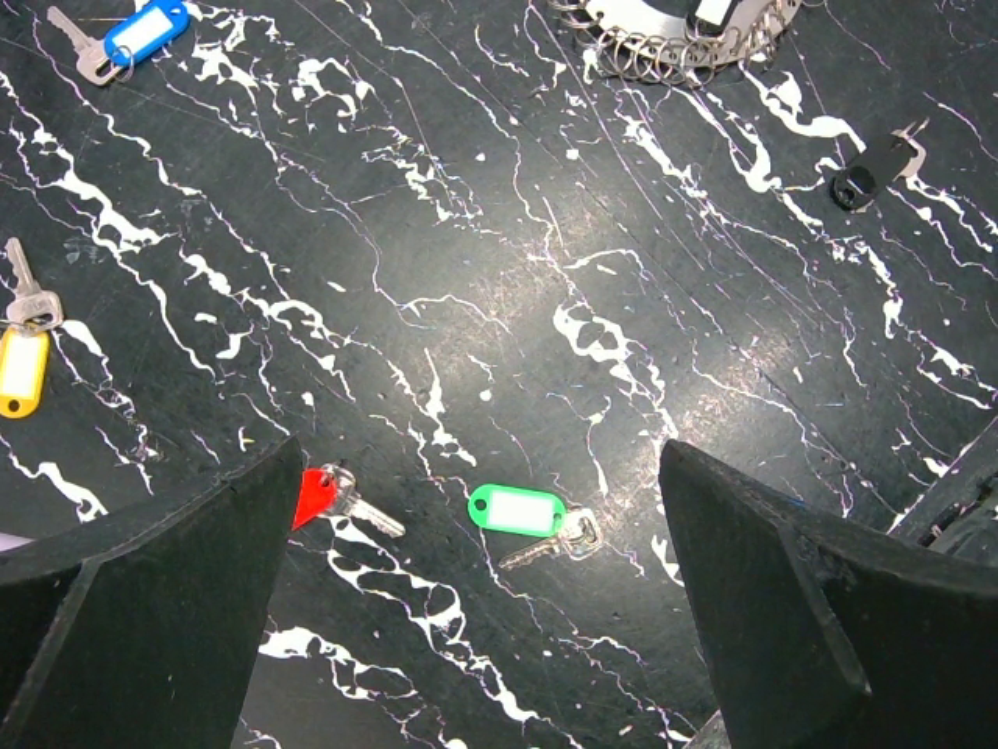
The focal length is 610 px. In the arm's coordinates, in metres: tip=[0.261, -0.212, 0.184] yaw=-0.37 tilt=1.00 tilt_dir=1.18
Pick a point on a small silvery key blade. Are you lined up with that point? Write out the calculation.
Small silvery key blade: pixel (36, 311)
Spot straight below the gripper: (473, 456)
Offset right in the image: about -0.224 m
Offset up in the image: about 0.073 m
Image right, in the arm's axes = (cos(yaw), sin(yaw)) = (cos(-0.37), sin(-0.37)) = (0.932, -0.362)
Image up, in the arm's axes = (-sin(yaw), cos(yaw)) = (0.362, 0.932)
Move = offset right * image right + offset up * image up = -0.224 * (0.932, -0.362) + 0.073 * (0.362, 0.932) = (-0.182, 0.149) m
Target = tip + move = (0.261, -0.212) + (-0.182, 0.149) = (0.079, -0.063) m
Length of the move = sqrt((-0.182)^2 + 0.149^2) = 0.235 m
Lined up (within 0.02 m)? 0.235 >= 0.02, so no
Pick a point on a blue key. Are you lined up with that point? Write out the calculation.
Blue key: pixel (144, 39)
Spot straight below the gripper: (473, 456)
Offset right in the image: about -0.177 m
Offset up in the image: about 0.219 m
Image right, in the arm's axes = (cos(yaw), sin(yaw)) = (cos(-0.37), sin(-0.37)) = (0.932, -0.362)
Image up, in the arm's axes = (-sin(yaw), cos(yaw)) = (0.362, 0.932)
Move = offset right * image right + offset up * image up = -0.177 * (0.932, -0.362) + 0.219 * (0.362, 0.932) = (-0.086, 0.268) m
Target = tip + move = (0.261, -0.212) + (-0.086, 0.268) = (0.175, 0.056) m
Length of the move = sqrt((-0.086)^2 + 0.268^2) = 0.281 m
Lined up (within 0.02 m)? 0.281 >= 0.02, so no
